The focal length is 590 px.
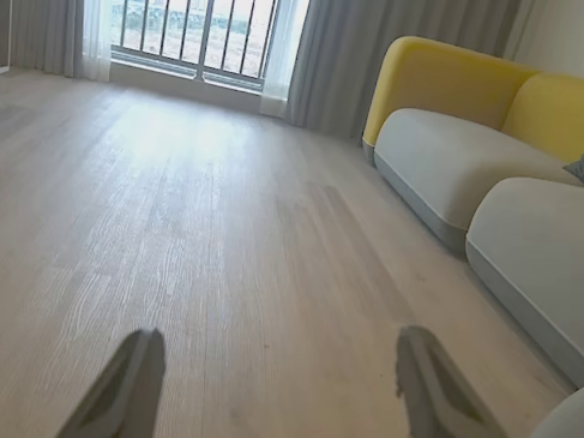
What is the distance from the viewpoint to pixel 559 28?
3118mm

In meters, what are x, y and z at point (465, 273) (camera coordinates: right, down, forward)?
(0.542, 0.170, 1.831)

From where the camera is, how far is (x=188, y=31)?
349.5 centimetres

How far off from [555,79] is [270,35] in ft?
5.411

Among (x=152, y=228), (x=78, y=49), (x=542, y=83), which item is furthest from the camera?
(x=78, y=49)

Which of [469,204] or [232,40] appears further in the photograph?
[232,40]

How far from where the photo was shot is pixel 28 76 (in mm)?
3042

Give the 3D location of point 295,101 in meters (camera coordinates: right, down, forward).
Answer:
(0.019, -0.682, 3.532)

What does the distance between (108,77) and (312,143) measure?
4.013ft

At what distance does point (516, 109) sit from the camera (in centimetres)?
276.7

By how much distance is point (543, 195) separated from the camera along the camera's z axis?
5.177 feet

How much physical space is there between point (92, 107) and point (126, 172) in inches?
36.99

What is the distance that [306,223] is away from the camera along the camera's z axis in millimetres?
1932

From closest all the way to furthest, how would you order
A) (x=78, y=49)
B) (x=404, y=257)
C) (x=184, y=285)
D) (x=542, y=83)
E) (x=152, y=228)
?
(x=184, y=285)
(x=152, y=228)
(x=404, y=257)
(x=542, y=83)
(x=78, y=49)

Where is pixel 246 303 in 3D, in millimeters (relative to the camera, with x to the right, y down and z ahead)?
(-104, 191, 1320)

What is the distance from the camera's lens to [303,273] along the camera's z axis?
1550 millimetres

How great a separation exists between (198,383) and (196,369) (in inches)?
1.72

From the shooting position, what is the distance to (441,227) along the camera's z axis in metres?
1.996

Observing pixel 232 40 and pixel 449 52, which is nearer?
pixel 449 52

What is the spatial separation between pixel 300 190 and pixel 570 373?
125.0 centimetres

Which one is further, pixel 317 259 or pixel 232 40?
pixel 232 40

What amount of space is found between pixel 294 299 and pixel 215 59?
2.482m

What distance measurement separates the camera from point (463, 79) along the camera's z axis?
2786 mm
